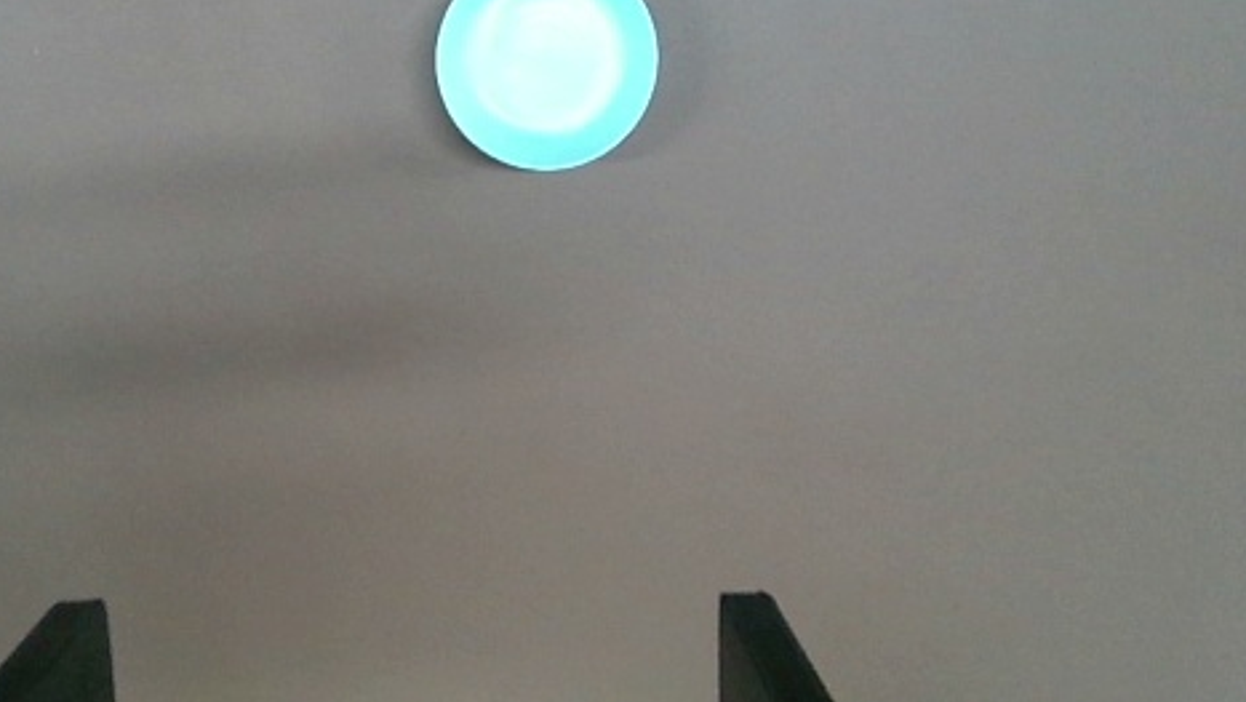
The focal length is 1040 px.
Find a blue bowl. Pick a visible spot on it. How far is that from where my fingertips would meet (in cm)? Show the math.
Where the fingertips would meet: pixel (416, 612), depth: about 16.4 cm
Blue bowl: pixel (545, 60), depth: about 59.5 cm
Ahead = object depth - fingertip depth = 59.5 - 16.4 = 43.1 cm
Right of the fingertips: about 4.6 cm
Down from the fingertips: about -16.1 cm
Total distance = sqrt(ahead^2 + right^2 + down^2) = sqrt(43.1^2 + 4.6^2 + (-16.1)^2) = 46.2 cm
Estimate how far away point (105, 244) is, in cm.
62.9
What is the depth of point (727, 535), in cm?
66.0
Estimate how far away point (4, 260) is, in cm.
63.3
